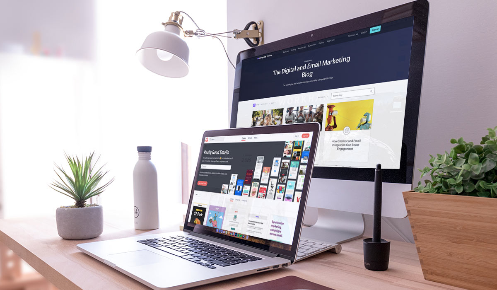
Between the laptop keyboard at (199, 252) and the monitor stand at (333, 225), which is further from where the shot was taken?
The monitor stand.
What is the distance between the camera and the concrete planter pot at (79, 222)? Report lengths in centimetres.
Roughly 120.5 cm.
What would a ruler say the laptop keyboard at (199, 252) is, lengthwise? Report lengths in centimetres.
Roughly 24.6 cm.
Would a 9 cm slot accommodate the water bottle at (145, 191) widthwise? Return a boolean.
True
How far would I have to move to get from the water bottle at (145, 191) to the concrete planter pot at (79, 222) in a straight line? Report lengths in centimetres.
Roughly 18.0 cm.
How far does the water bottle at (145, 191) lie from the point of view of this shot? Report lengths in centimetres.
Roughly 130.4 cm.
